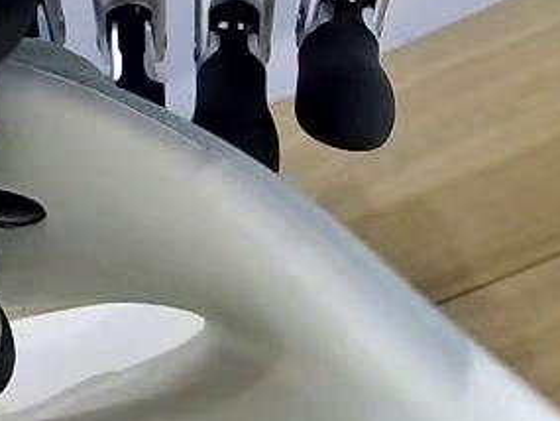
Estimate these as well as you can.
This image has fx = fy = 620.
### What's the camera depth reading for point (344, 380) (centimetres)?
11 cm

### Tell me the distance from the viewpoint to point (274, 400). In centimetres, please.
13 cm

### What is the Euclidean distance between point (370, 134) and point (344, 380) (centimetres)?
5 cm

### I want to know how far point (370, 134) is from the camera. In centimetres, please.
13 cm

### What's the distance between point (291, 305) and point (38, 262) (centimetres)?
5 cm

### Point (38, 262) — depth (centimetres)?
11 cm

